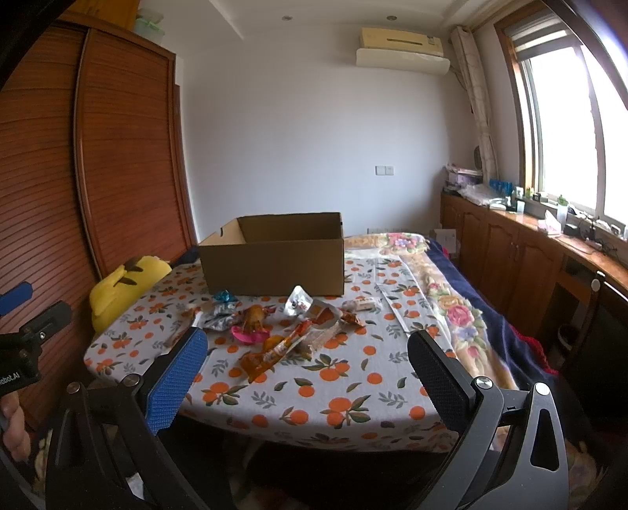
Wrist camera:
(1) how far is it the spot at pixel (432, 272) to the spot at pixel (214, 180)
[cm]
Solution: 212 cm
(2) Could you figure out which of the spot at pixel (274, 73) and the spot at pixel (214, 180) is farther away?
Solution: the spot at pixel (214, 180)
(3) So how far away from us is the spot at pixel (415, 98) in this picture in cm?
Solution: 173 cm
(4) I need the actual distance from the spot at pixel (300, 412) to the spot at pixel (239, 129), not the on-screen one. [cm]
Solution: 236 cm
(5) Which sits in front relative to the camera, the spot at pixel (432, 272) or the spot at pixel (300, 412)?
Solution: the spot at pixel (300, 412)
